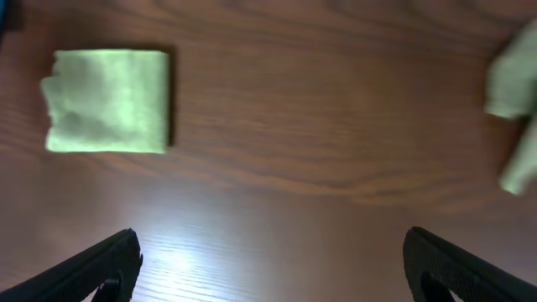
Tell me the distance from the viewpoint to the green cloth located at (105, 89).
~36.8 centimeters
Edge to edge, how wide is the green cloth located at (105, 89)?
~16.6 centimeters
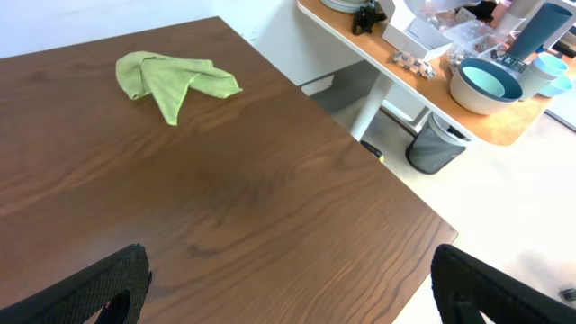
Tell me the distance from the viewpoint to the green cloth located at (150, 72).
~55.6 centimeters
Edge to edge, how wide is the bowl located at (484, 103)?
~15.4 centimeters
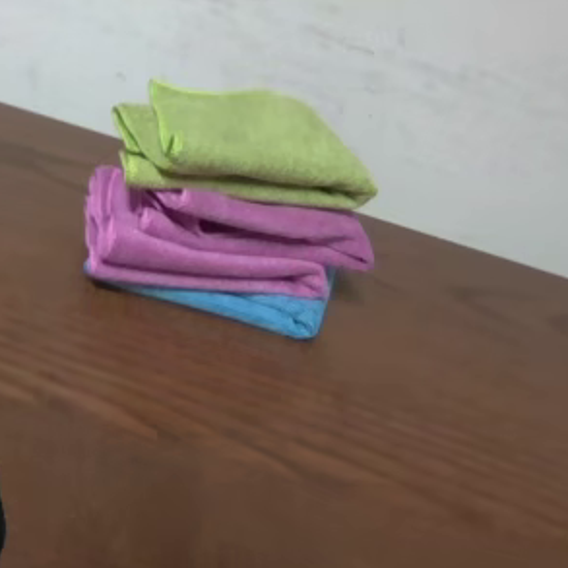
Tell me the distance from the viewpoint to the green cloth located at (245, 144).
~40.1 centimeters
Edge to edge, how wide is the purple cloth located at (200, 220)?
~3.2 centimeters
